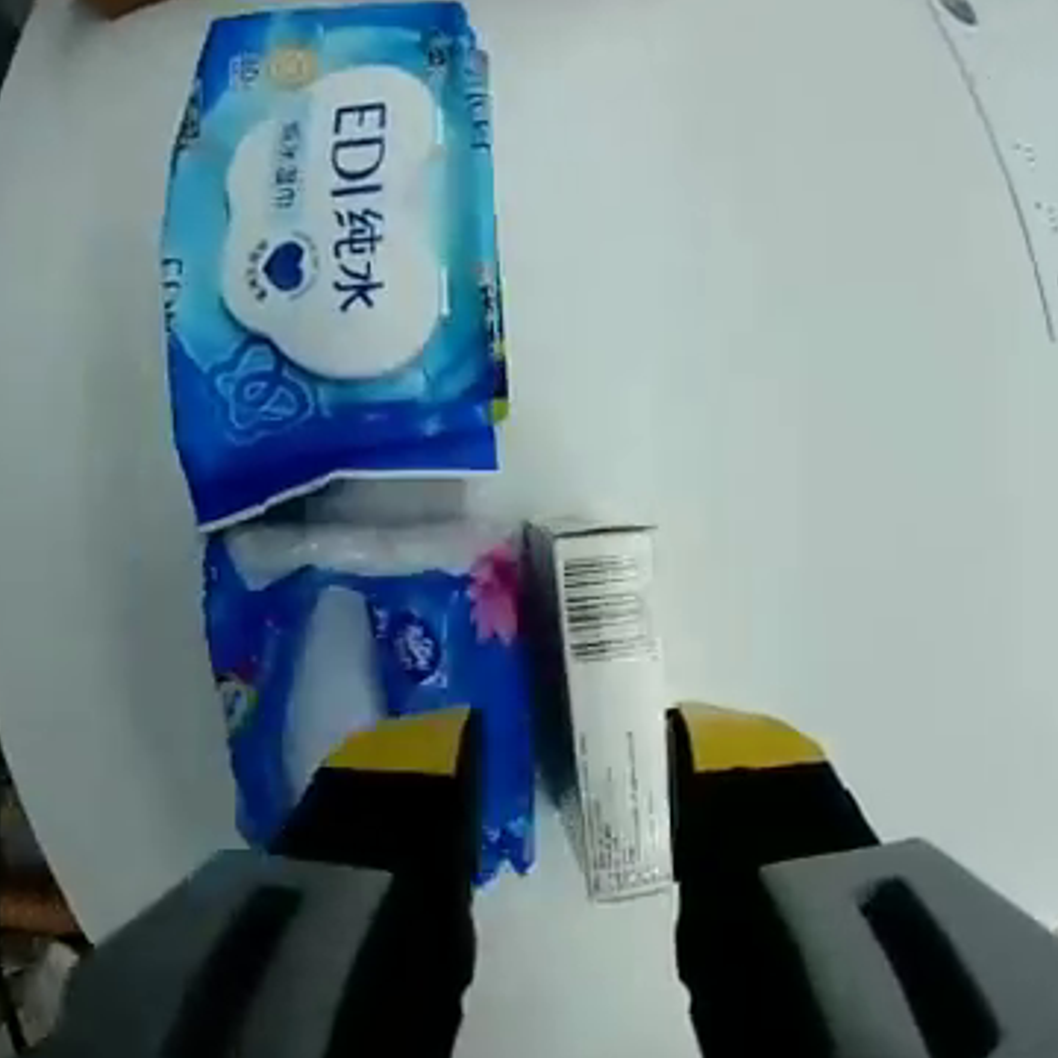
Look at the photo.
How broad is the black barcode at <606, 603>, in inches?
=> 0.8 inches
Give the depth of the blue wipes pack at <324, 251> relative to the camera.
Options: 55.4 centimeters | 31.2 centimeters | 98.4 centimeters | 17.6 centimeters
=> 17.6 centimeters
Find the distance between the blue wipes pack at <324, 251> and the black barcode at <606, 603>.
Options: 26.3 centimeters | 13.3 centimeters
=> 13.3 centimeters
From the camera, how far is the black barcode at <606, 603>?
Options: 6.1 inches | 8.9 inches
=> 6.1 inches
